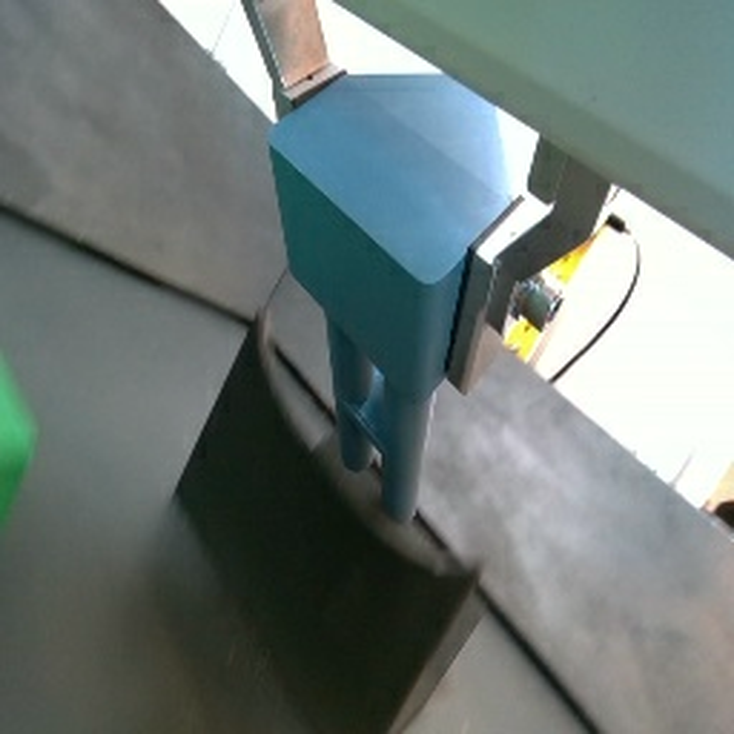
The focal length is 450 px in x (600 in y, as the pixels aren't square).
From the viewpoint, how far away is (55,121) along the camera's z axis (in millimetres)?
322

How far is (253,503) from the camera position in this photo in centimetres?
18.3

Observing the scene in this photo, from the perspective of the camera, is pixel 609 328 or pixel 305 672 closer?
pixel 305 672

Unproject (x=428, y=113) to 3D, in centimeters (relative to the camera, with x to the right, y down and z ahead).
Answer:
(2.1, -5.9, 13.6)

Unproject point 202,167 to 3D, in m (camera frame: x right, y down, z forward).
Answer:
(-0.154, -0.150, 0.441)

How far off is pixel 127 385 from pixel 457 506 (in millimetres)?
266

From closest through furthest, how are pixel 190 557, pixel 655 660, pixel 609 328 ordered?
1. pixel 190 557
2. pixel 655 660
3. pixel 609 328

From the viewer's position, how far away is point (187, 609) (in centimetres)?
16.1

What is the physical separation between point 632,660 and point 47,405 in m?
0.39

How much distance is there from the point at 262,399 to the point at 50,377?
105 millimetres

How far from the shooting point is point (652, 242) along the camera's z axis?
0.54 m

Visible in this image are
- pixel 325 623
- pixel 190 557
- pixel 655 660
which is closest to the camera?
pixel 325 623

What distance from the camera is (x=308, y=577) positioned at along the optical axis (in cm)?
16.6

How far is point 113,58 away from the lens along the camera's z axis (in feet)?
1.20

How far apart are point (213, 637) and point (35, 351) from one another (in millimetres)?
139

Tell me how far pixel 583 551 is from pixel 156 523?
1.094 ft

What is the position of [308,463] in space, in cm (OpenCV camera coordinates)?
(-1.9, 2.7, 17.2)

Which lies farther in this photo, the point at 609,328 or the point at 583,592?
the point at 609,328

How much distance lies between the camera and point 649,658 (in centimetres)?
32.7

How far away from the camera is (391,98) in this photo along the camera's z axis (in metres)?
0.14

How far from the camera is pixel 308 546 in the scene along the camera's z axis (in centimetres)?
16.8

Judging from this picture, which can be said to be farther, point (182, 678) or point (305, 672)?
point (305, 672)

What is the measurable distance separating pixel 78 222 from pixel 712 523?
55.3 centimetres
